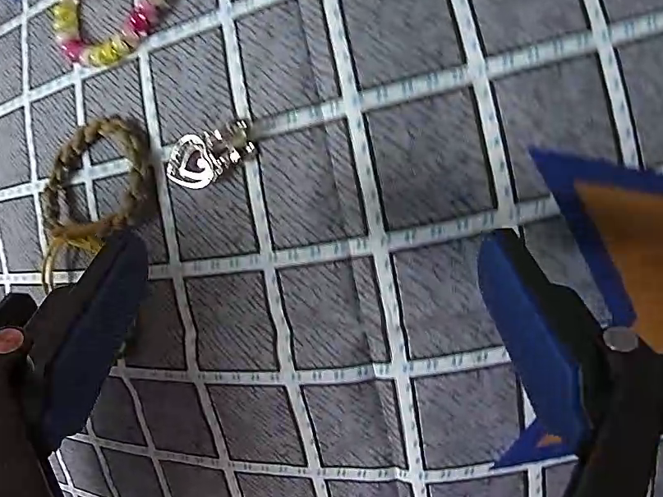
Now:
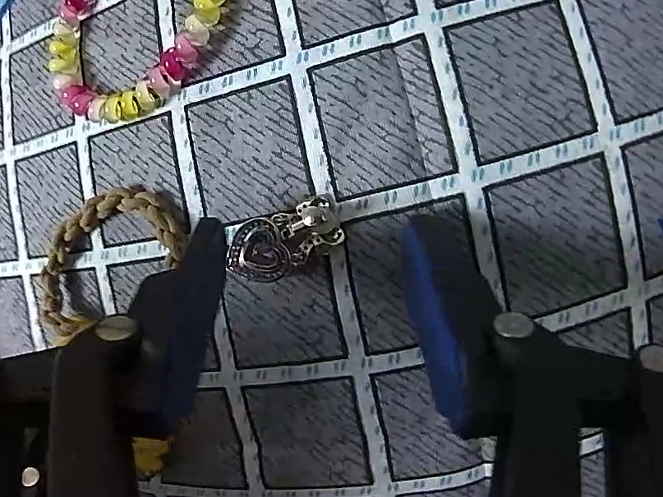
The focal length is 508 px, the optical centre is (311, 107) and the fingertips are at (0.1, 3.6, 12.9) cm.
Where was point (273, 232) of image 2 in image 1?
[205, 148]
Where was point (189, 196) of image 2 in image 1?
[150, 121]
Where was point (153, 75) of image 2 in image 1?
[127, 29]
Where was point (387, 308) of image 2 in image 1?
[287, 211]
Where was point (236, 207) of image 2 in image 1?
[181, 129]
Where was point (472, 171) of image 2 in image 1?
[353, 97]
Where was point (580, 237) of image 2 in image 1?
[449, 159]
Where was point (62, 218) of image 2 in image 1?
[61, 145]
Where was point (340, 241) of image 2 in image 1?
[253, 155]
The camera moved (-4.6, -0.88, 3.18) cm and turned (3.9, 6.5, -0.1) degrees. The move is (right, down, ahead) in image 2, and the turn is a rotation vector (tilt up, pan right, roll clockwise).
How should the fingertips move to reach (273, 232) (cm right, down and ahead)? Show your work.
In image 1: (205, 148)
Lens distortion: small
With the camera's turn undone = (205, 148) rotated by (-3.9, -6.5, 0.1) degrees = (142, 185)
Disparity in x = 142 - 273 = -131 px
Pixels from centre = 142 - 311 = -169 px
Depth = (focal length × move right - pixels from centre × move ahead) / disparity = (508 × (-4.6) - (-169) × 3.18) / (-131) = (-2336.8 - (-537.42)) / (-131) = -1799.38 / (-131) = 13.7 cm
Right of the camera = (x - centre x) × depth / focal length = (273 - 311) × 13.7 / 508 = -1.0 cm
Down from the camera = (y - centre y) × depth / focal length = (232 - 107) × 13.7 / 508 = 3.4 cm
Offset = (right, down, depth) - fingertips = (-1.0, 3.4, 13.7) - (0.1, 3.6, 12.9) = (-1.1, -0.2, 0.8) cm
If I closed now, would that point be between the fingertips? maybe
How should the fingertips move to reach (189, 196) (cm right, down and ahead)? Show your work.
In image 1: (150, 121)
Lens distortion: small
With the camera's turn undone = (150, 121) rotated by (-3.9, -6.5, 0.1) degrees = (83, 157)
Disparity in x = 83 - 189 = -106 px
Pixels from centre = 83 - 311 = -228 px
Depth = (focal length × move right - pixels from centre × move ahead) / disparity = (508 × (-4.6) - (-228) × 3.18) / (-106) = (-2336.8 - (-725.04)) / (-106) = -1611.76 / (-106) = 15.2 cm
Right of the camera ≈ -3.8 cm
Down from the camera ≈ 2.8 cm
Offset = (right, down, depth) - fingertips = (-3.8, 2.8, 15.2) - (0.1, 3.6, 12.9) = (-3.9, -0.8, 2.3) cm
If I closed now, would that point be between the fingertips? no
